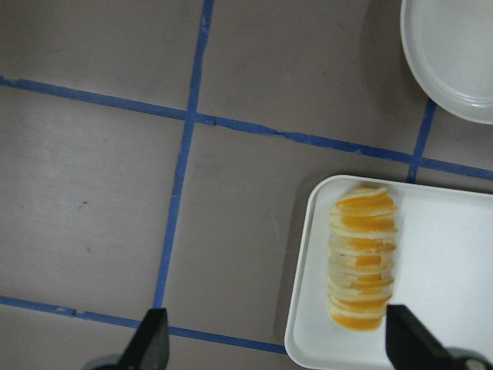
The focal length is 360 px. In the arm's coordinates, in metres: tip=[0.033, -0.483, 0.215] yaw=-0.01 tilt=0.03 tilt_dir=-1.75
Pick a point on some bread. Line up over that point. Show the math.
Bread: pixel (360, 262)
Spot straight below the gripper: (261, 213)
Gap right in the picture ≈ 0.096 m
Gap up in the picture ≈ -0.042 m
Picture right, in the arm's axes = (cos(yaw), sin(yaw)) = (cos(-0.01), sin(-0.01)) = (1.000, -0.010)
Picture up, in the arm's axes = (-sin(yaw), cos(yaw)) = (0.010, 1.000)
Move = gap right × picture right + gap up × picture up = 0.096 × (1.000, -0.010) + (-0.042) × (0.010, 1.000) = (0.096, -0.043) m
Goal = tip + move = (0.033, -0.483) + (0.096, -0.043) = (0.129, -0.526) m
Length of the move = √(0.096² + (-0.043)²) = 0.105 m
Lined up already (within 0.02 m)? 0.105 ≥ 0.02, so no
